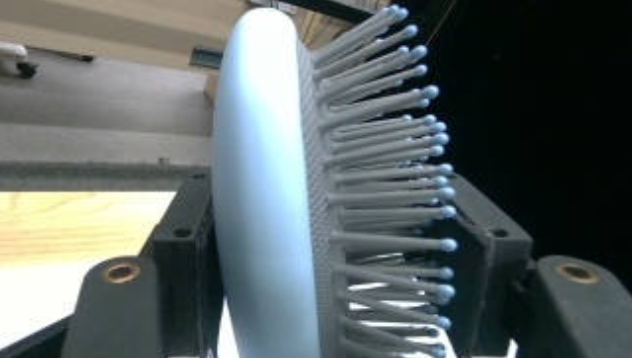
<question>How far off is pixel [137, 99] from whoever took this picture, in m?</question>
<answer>1.698 meters</answer>
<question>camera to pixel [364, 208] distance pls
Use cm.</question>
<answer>8.9 centimeters</answer>
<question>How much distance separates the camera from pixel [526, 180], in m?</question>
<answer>1.291 meters</answer>
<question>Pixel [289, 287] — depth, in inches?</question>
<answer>2.8 inches</answer>
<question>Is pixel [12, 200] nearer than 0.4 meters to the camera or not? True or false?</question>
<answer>true</answer>
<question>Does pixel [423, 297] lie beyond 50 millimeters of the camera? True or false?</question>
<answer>true</answer>
